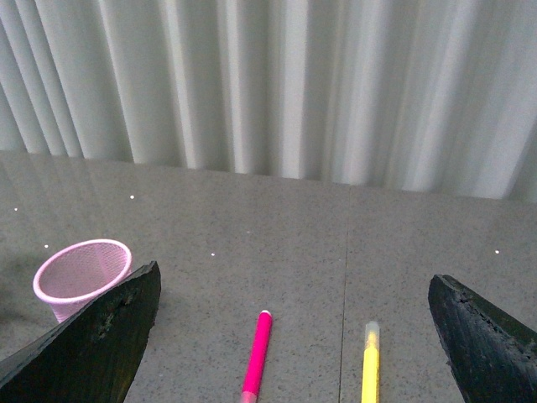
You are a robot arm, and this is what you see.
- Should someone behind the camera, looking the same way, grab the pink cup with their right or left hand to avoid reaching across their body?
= left
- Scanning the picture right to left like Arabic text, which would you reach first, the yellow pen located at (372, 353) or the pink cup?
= the yellow pen
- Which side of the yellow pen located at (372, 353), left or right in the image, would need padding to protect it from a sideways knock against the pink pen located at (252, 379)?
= left
